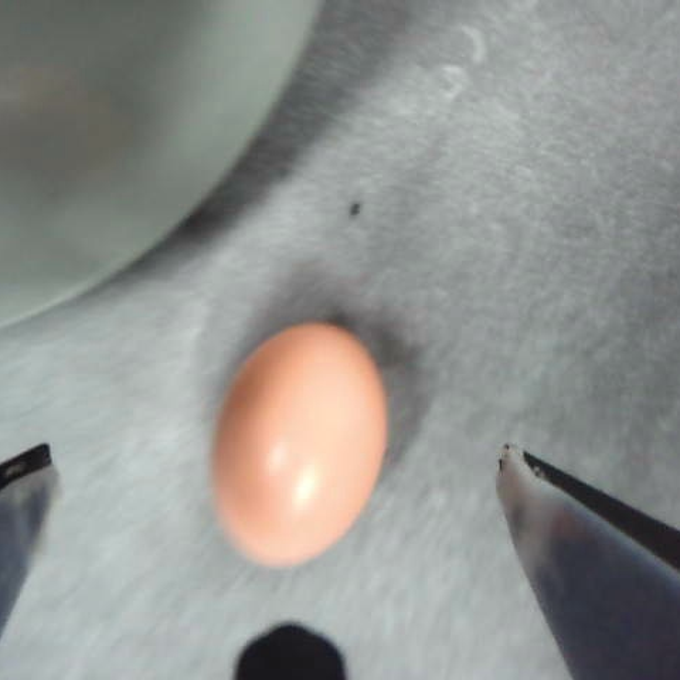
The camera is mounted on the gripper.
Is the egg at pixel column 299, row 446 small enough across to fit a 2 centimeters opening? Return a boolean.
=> false
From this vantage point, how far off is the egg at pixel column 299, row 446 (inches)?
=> I'd estimate 6.0 inches.
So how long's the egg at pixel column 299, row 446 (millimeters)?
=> Probably 62 millimeters.
